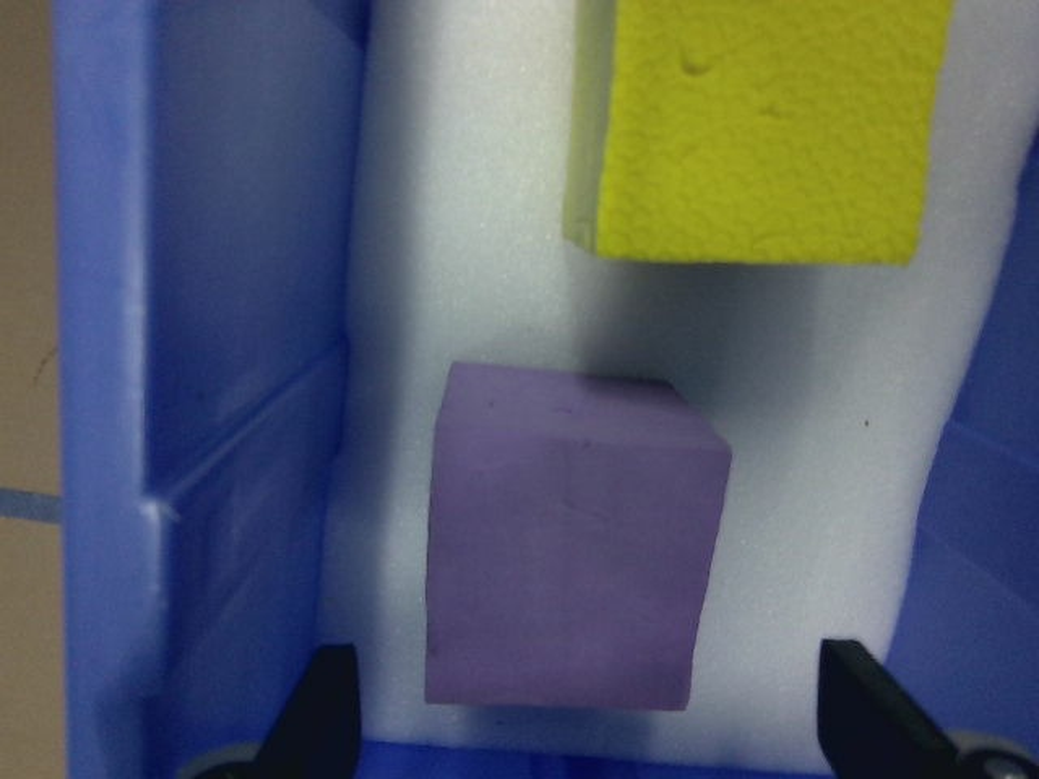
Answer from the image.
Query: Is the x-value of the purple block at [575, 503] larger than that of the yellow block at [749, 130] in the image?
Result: no
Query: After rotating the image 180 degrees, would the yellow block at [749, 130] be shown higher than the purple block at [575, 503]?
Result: no
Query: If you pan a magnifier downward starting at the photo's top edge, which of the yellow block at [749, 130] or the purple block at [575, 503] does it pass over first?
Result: the yellow block
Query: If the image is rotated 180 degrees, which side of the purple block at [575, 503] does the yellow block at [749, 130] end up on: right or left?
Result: left
